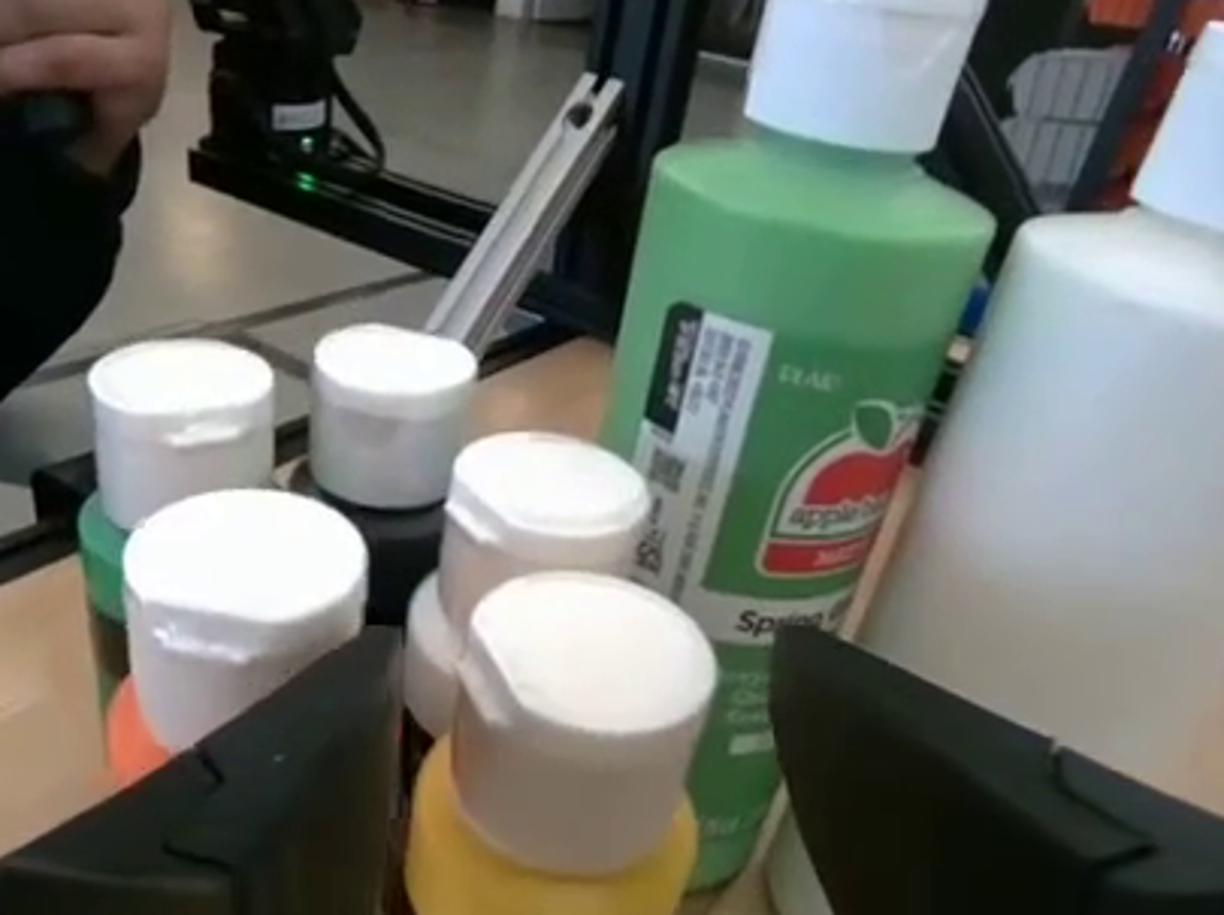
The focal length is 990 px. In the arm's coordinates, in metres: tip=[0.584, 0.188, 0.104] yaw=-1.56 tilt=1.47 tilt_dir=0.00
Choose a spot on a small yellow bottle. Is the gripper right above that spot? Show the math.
Small yellow bottle: pixel (554, 828)
Spot straight below the gripper: (582, 665)
Gap right in the image ≈ -0.003 m
Gap up in the image ≈ -0.017 m
Image right, in the arm's axes = (cos(yaw), sin(yaw)) = (cos(-1.56), sin(-1.56)) = (0.011, -1.000)
Image up, in the arm's axes = (-sin(yaw), cos(yaw)) = (1.000, 0.011)
Move = gap right × image right + gap up × image up = -0.003 × (0.011, -1.000) + (-0.017) × (1.000, 0.011) = (-0.017, 0.003) m
Goal = tip + move = (0.584, 0.188) + (-0.017, 0.003) = (0.567, 0.191) m
Length of the move = √((-0.017)² + 0.003²) = 0.017 m
Lined up (within 0.02 m)? 0.017 < 0.02, so yes
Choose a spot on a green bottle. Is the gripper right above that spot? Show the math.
Green bottle: pixel (808, 249)
Spot straight below the gripper: (582, 665)
Gap right in the image ≈ 0.025 m
Gap up in the image ≈ 0.040 m
Image right, in the arm's axes = (cos(yaw), sin(yaw)) = (cos(-1.56), sin(-1.56)) = (0.011, -1.000)
Image up, in the arm's axes = (-sin(yaw), cos(yaw)) = (1.000, 0.011)
Move = gap right × image right + gap up × image up = 0.025 × (0.011, -1.000) + 0.040 × (1.000, 0.011) = (0.040, -0.025) m
Goal = tip + move = (0.584, 0.188) + (0.040, -0.025) = (0.624, 0.163) m
Length of the move = √(0.040² + (-0.025)²) = 0.047 m
Lined up (within 0.02 m)? 0.047 ≥ 0.02, so no
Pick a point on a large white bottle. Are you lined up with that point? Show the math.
Large white bottle: pixel (1198, 369)
Spot straight below the gripper: (582, 665)
Gap right in the image ≈ 0.068 m
Gap up in the image ≈ 0.020 m
Image right, in the arm's axes = (cos(yaw), sin(yaw)) = (cos(-1.56), sin(-1.56)) = (0.011, -1.000)
Image up, in the arm's axes = (-sin(yaw), cos(yaw)) = (1.000, 0.011)
Move = gap right × image right + gap up × image up = 0.068 × (0.011, -1.000) + 0.020 × (1.000, 0.011) = (0.021, -0.068) m
Goal = tip + move = (0.584, 0.188) + (0.021, -0.068) = (0.605, 0.120) m
Length of the move = √(0.021² + (-0.068)²) = 0.071 m
Lined up (within 0.02 m)? 0.071 ≥ 0.02, so no
